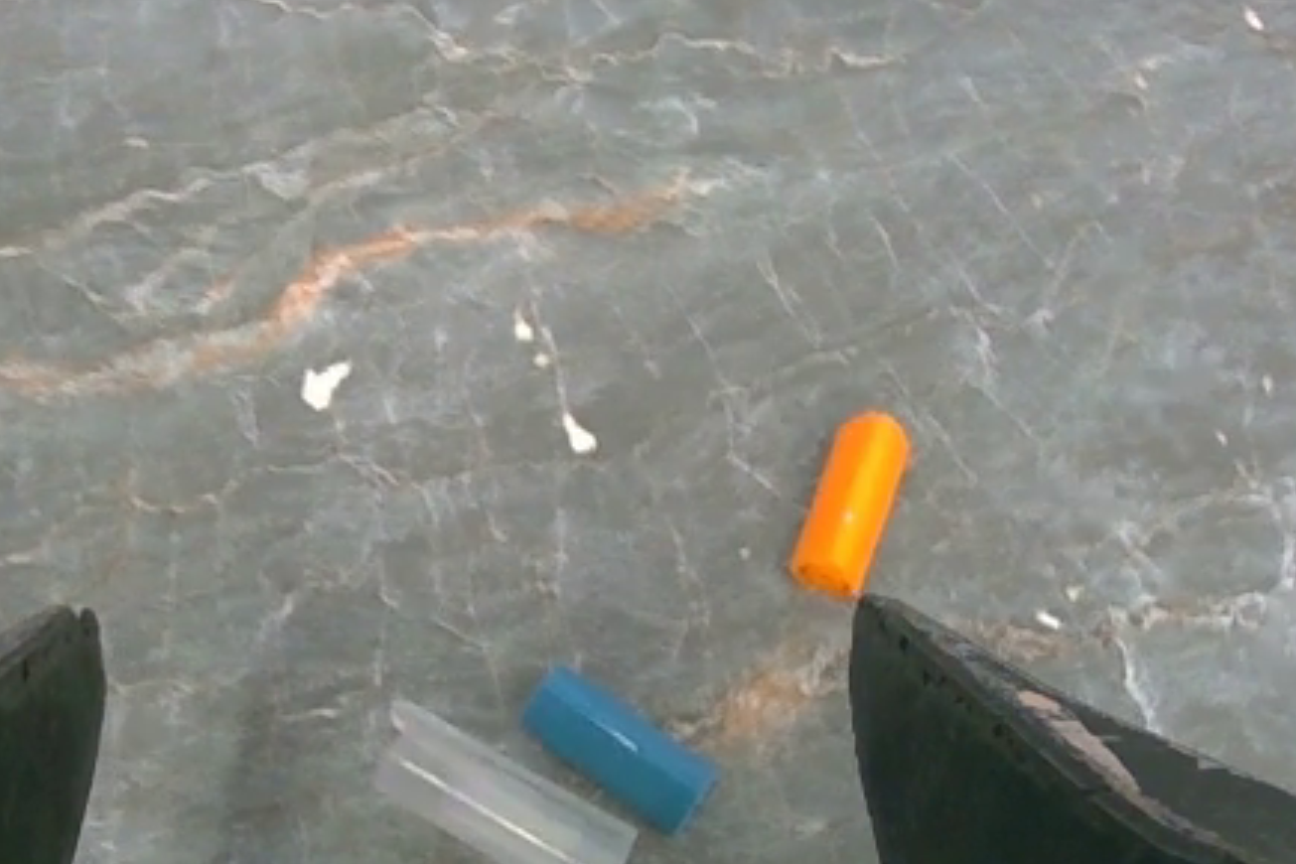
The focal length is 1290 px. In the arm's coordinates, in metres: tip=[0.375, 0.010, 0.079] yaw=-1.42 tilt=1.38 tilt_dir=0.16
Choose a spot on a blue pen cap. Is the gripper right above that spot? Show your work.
Blue pen cap: pixel (579, 722)
Where the gripper would land: (484, 764)
Error right in the picture ≈ 0.014 m
Error up in the picture ≈ 0.006 m
Picture right, in the arm's axes = (cos(yaw), sin(yaw)) = (cos(-1.42), sin(-1.42)) = (0.150, -0.989)
Picture up, in the arm's axes = (-sin(yaw), cos(yaw)) = (0.989, 0.150)
Move = error right × picture right + error up × picture up = 0.014 × (0.150, -0.989) + 0.006 × (0.989, 0.150) = (0.008, -0.013) m
Goal = tip + move = (0.375, 0.010) + (0.008, -0.013) = (0.383, -0.003) m
Distance to move = √(0.008² + (-0.013)²) = 0.015 m
Lined up (within 0.02 m)? 0.015 < 0.02, so yes
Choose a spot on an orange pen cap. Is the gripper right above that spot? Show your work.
Orange pen cap: pixel (868, 454)
Where the gripper would land: (484, 764)
Error right in the picture ≈ 0.064 m
Error up in the picture ≈ 0.051 m
Picture right, in the arm's axes = (cos(yaw), sin(yaw)) = (cos(-1.42), sin(-1.42)) = (0.150, -0.989)
Picture up, in the arm's axes = (-sin(yaw), cos(yaw)) = (0.989, 0.150)
Move = error right × picture right + error up × picture up = 0.064 × (0.150, -0.989) + 0.051 × (0.989, 0.150) = (0.060, -0.056) m
Goal = tip + move = (0.375, 0.010) + (0.060, -0.056) = (0.435, -0.046) m
Distance to move = √(0.060² + (-0.056)²) = 0.082 m
Lined up (within 0.02 m)? 0.082 ≥ 0.02, so no
